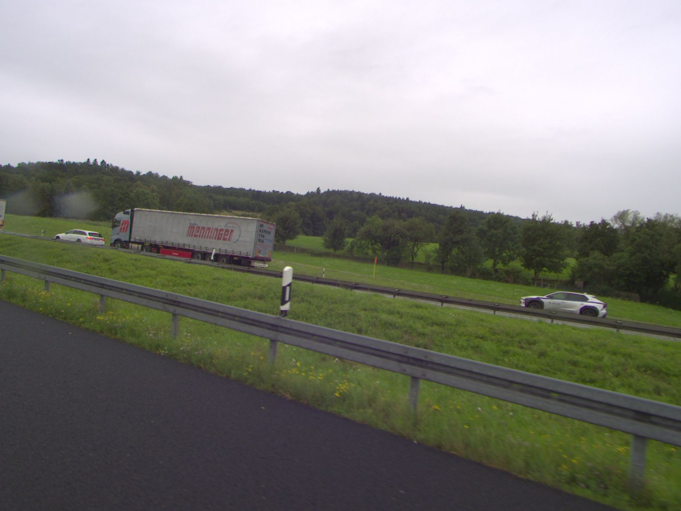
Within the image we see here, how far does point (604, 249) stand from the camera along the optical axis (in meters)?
70.5

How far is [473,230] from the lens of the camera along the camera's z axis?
7273cm

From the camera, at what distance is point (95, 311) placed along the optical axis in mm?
7565

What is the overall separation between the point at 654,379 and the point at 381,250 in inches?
2402

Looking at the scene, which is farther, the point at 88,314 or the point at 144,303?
the point at 88,314

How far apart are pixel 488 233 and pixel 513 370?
65.7 metres

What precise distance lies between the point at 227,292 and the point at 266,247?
2109 centimetres

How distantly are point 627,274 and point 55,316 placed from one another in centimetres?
7419

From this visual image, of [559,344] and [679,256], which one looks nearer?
[559,344]

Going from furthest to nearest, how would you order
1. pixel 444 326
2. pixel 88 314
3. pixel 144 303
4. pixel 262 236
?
pixel 262 236 → pixel 444 326 → pixel 88 314 → pixel 144 303

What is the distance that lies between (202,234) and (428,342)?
29.0m

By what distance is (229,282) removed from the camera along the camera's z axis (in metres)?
12.9

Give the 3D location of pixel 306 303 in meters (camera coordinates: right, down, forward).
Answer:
(-0.87, 1.18, 10.63)

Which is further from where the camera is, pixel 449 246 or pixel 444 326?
pixel 449 246

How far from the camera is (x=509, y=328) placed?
926cm

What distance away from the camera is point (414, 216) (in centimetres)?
6907

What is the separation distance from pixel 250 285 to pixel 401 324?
15.8 ft

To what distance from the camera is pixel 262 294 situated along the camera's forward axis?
11286 millimetres

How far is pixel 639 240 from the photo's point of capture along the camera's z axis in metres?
63.9

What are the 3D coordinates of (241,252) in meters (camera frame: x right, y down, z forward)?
(-7.77, -0.20, 32.68)

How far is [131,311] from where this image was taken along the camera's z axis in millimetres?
8727

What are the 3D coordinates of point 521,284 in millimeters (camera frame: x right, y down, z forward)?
(23167, 3640, 54453)

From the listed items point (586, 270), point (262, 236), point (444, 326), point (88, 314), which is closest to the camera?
point (88, 314)
